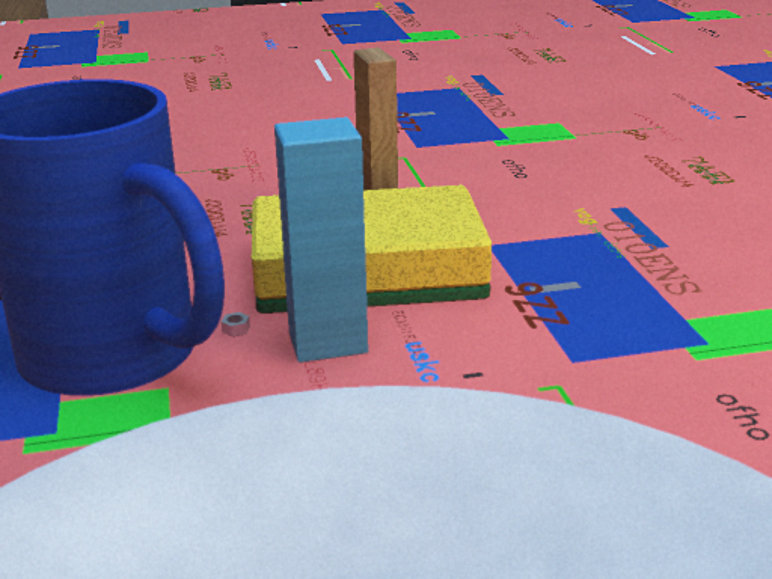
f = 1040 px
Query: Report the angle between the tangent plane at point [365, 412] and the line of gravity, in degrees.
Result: 67
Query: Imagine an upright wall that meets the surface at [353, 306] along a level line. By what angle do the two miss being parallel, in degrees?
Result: 0
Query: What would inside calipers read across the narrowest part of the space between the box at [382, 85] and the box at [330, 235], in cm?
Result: 8.4
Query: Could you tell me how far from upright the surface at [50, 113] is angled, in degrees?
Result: 0
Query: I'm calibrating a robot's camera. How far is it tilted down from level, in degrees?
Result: 28
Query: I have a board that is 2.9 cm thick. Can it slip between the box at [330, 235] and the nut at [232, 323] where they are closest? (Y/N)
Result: N.
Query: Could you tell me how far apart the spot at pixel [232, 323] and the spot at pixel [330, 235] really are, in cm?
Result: 6.3
